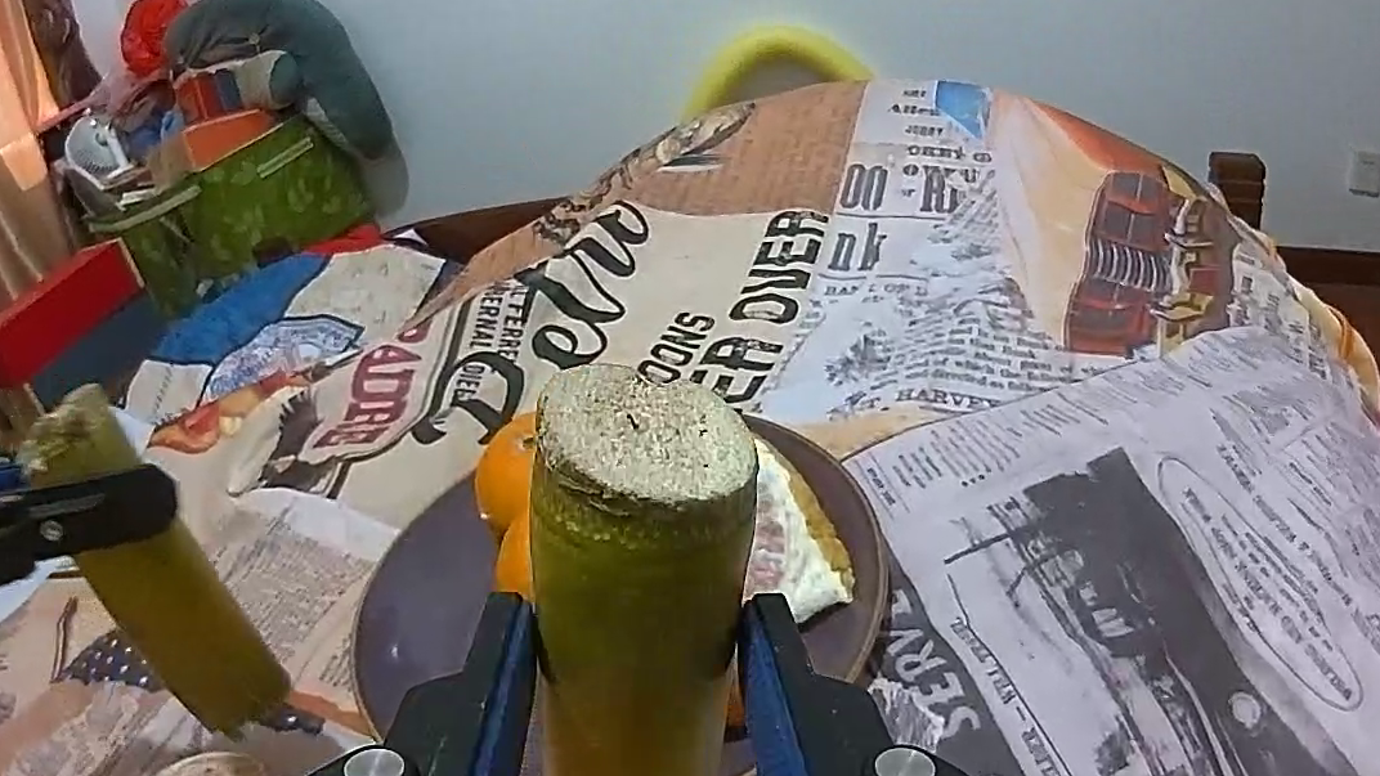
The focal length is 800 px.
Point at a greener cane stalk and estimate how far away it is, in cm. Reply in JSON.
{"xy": [640, 601], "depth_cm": 10.1}
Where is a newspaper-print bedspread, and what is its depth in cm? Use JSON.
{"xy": [1164, 554], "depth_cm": 24.0}
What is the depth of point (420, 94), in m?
1.620
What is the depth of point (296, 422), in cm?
44.3
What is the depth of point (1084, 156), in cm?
51.4
